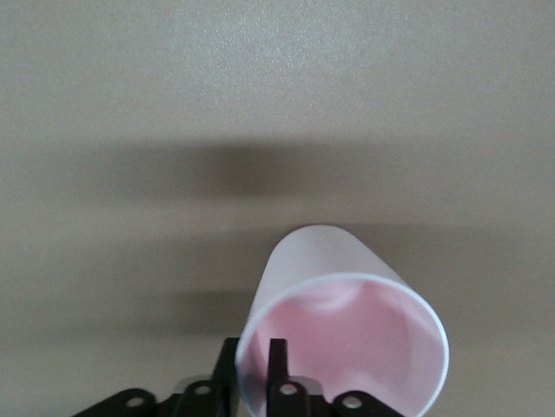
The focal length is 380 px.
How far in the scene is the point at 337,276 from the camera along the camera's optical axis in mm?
125

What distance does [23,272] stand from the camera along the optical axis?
8.12 inches

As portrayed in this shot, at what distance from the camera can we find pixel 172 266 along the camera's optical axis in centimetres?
20.8

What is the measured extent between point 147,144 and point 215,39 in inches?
2.37

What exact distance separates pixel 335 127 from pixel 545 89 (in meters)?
0.106

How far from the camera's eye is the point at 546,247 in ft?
0.693

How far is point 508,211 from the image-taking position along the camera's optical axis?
0.671 ft

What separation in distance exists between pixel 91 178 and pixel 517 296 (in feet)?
0.814

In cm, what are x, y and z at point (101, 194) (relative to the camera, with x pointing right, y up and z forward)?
(-9.1, 0.7, 19.6)

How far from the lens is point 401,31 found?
17.8 centimetres

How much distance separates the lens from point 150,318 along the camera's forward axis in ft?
0.710

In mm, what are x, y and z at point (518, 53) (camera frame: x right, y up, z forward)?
(116, 75, 182)

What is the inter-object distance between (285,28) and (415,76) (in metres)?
0.066

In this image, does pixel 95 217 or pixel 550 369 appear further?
pixel 550 369

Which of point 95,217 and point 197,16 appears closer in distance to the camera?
point 197,16

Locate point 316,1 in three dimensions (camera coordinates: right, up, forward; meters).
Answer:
(0.018, 0.094, 0.174)

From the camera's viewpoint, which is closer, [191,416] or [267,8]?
[191,416]

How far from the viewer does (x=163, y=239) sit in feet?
0.667

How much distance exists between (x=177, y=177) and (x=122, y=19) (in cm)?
7.6

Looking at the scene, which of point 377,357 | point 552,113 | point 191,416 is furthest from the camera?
point 552,113

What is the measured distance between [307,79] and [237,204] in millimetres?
71

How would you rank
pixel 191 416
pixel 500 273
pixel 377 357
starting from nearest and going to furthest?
pixel 191 416
pixel 377 357
pixel 500 273

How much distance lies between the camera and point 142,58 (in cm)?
17.8
